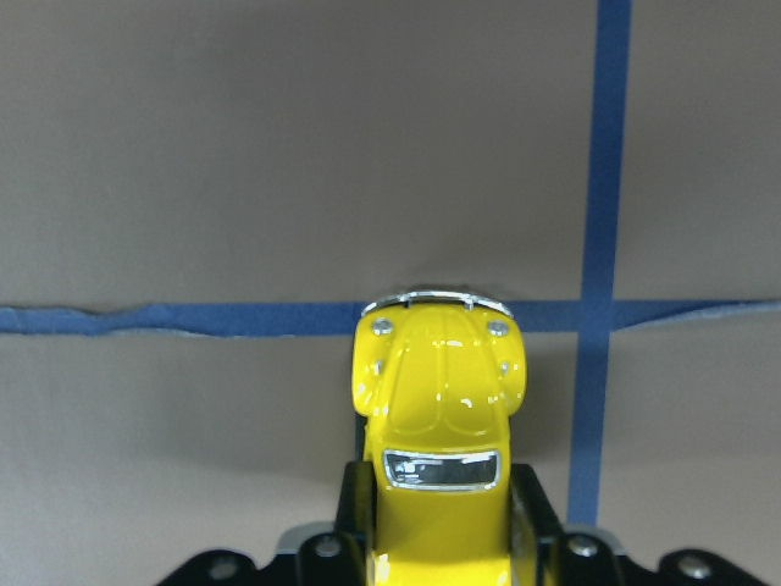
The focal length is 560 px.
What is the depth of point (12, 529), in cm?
17.1
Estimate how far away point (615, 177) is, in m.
0.167
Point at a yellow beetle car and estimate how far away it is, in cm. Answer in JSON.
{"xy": [437, 360], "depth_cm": 14.6}
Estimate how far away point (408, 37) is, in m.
0.157
